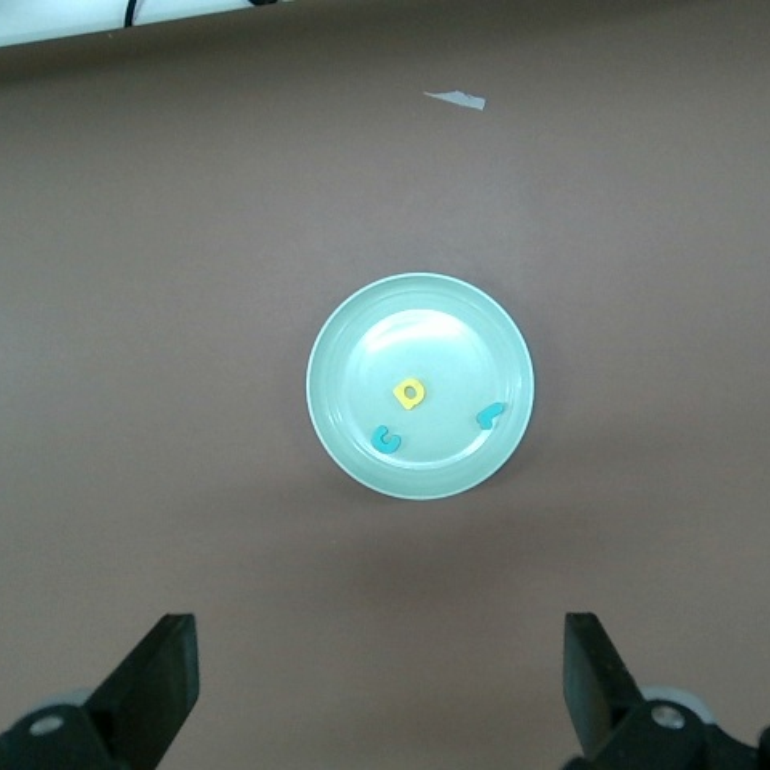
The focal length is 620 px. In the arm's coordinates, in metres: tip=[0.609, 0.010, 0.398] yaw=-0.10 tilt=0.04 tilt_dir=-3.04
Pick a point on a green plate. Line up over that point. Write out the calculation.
Green plate: pixel (419, 372)
Where the gripper would land: (427, 418)
Error right in the image ≈ -0.007 m
Error up in the image ≈ 0.041 m
Image right, in the arm's axes = (cos(yaw), sin(yaw)) = (cos(-0.10), sin(-0.10)) = (0.995, -0.100)
Image up, in the arm's axes = (-sin(yaw), cos(yaw)) = (0.100, 0.995)
Move = error right × image right + error up × image up = -0.007 × (0.995, -0.100) + 0.041 × (0.100, 0.995) = (-0.003, 0.041) m
Target = tip + move = (0.609, 0.010) + (-0.003, 0.041) = (0.606, 0.051) m
Distance to move = √((-0.003)² + 0.041²) = 0.041 m
Lined up before the move (within 0.02 m)? 0.041 ≥ 0.02, so no
